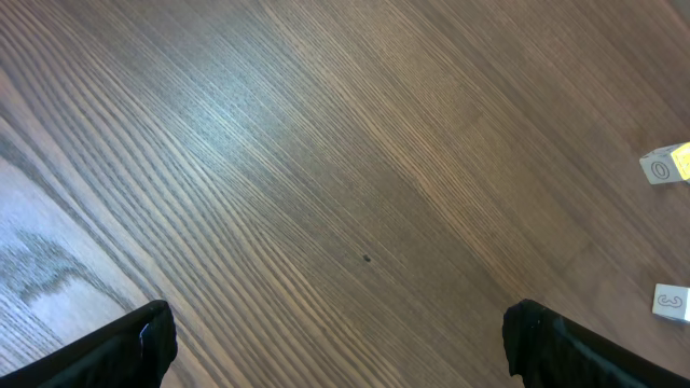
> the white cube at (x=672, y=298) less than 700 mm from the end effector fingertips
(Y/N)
Y
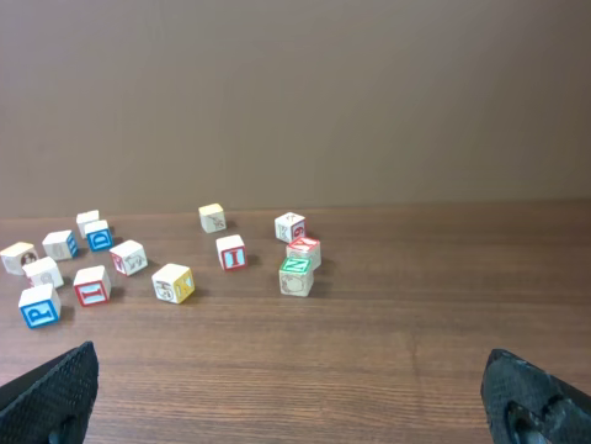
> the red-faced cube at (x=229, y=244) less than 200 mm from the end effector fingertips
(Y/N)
N
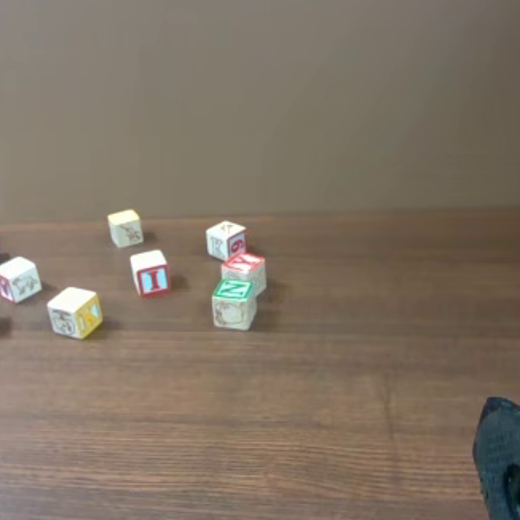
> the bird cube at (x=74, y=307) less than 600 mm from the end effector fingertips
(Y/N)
Y
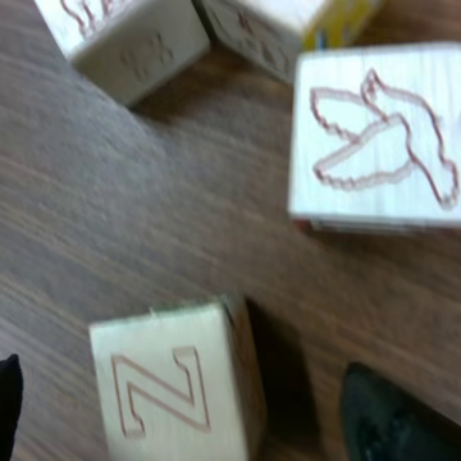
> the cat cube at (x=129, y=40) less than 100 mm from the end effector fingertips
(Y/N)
Y
